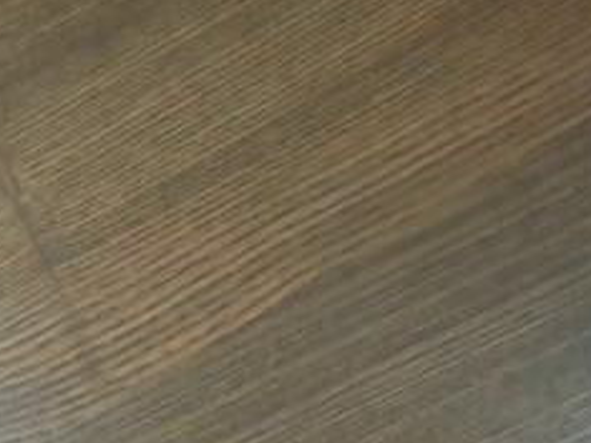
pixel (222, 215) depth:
10.2 in.
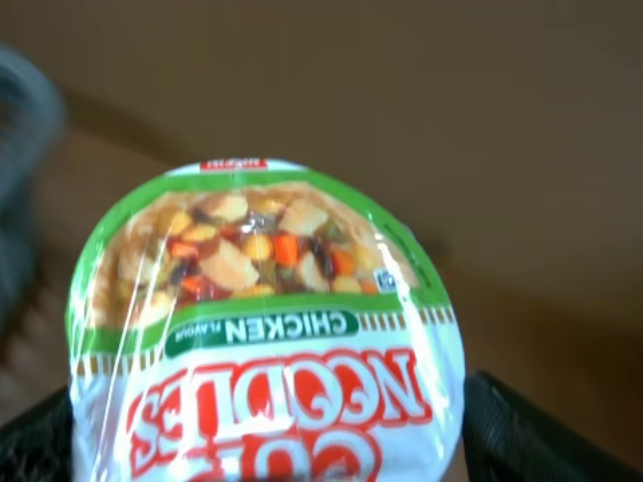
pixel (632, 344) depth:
36.2 in.
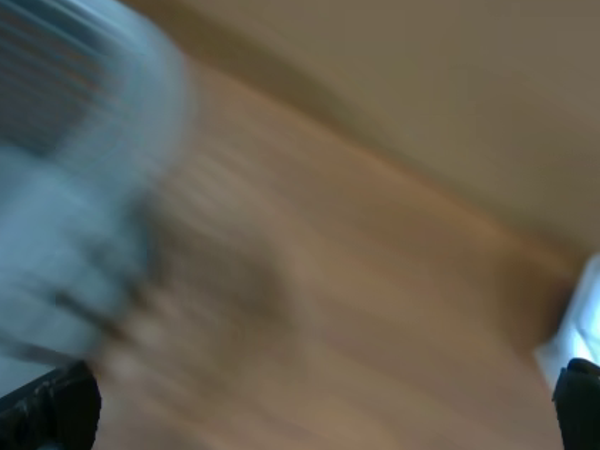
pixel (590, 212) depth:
19.1 in.
